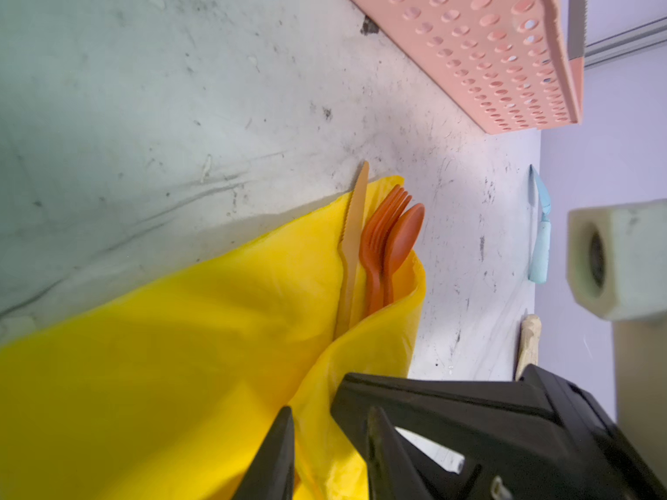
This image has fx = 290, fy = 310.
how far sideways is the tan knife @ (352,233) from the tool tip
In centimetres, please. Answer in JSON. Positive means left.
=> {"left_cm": -1.1}
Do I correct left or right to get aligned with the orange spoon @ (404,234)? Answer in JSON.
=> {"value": "right"}
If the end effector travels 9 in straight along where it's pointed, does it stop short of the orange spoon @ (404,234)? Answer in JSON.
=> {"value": false}
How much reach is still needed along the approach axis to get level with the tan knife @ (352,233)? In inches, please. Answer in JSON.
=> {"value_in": 3.3}
